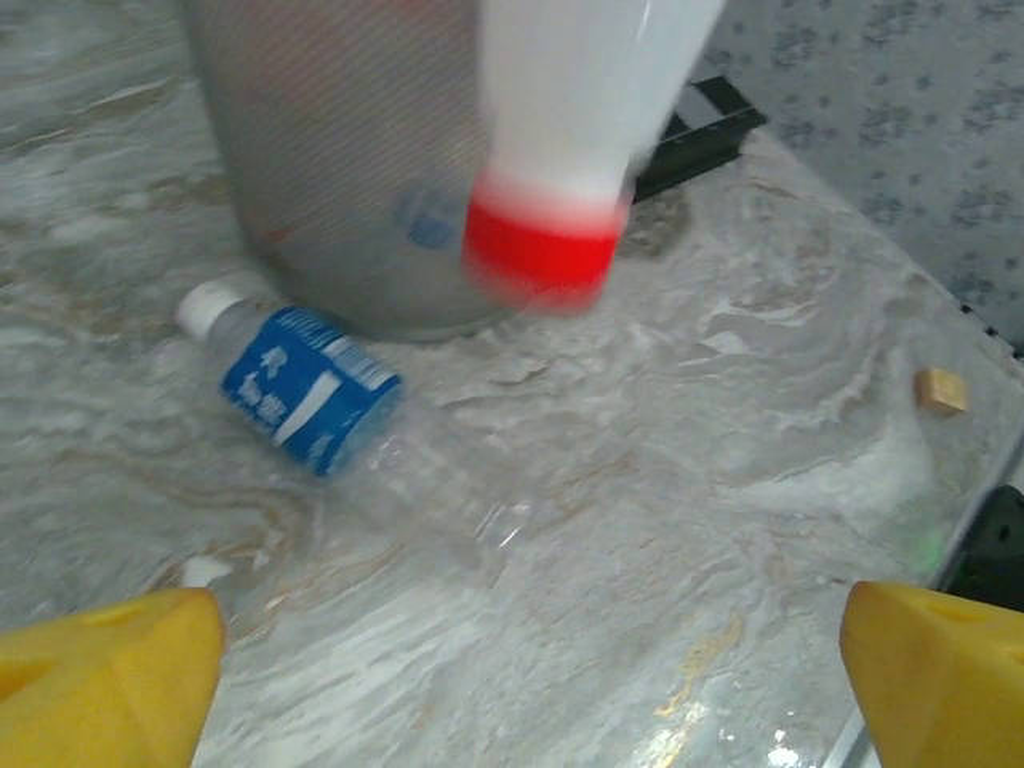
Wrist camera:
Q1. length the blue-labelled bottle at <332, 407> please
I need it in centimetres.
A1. 21.3

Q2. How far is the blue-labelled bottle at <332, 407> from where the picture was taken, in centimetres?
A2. 29.6

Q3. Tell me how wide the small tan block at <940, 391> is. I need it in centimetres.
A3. 3.6

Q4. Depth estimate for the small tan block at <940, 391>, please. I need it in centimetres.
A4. 47.4

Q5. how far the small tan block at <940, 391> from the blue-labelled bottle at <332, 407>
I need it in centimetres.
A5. 44.6

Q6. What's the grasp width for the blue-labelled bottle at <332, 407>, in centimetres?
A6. 6.1

